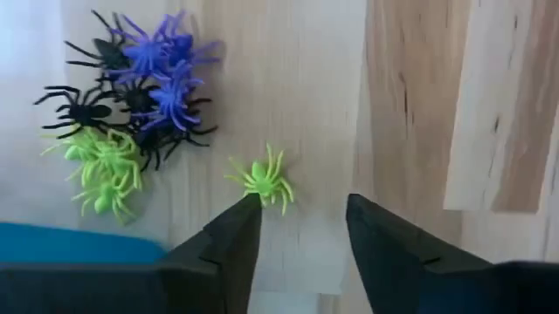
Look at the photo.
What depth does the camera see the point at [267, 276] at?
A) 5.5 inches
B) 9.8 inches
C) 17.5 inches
A

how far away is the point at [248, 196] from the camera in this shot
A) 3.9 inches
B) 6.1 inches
A

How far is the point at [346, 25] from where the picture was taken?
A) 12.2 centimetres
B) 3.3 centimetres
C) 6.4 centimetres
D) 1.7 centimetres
A

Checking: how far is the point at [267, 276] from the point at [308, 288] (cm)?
2.1 centimetres.

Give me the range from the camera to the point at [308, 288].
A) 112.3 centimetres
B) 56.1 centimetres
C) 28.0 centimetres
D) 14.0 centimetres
D

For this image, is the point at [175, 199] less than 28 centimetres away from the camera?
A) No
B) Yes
B

